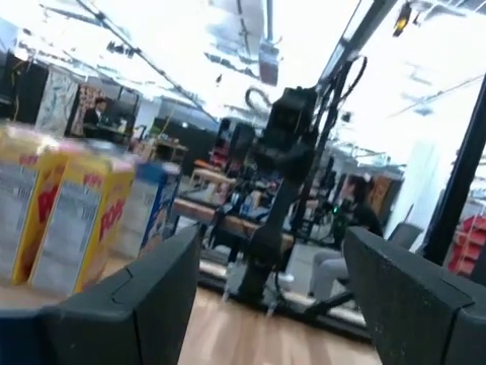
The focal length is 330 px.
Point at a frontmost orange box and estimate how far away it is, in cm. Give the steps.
Pixel: (79, 238)
Opposite edges: (61, 294), (105, 156)
Size in pixels = √((105 - 61)² + (294 - 156)²) = 145 px
Real size ≈ 12.5 cm
Distance from the camera = focal length × real size / size in pixels = 330 × 12.5 / 145 = 28.4 cm
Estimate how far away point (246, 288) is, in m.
0.77
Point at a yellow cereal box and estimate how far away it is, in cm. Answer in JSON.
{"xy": [32, 160], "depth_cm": 27.3}
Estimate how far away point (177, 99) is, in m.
5.50
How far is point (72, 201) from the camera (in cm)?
27.3
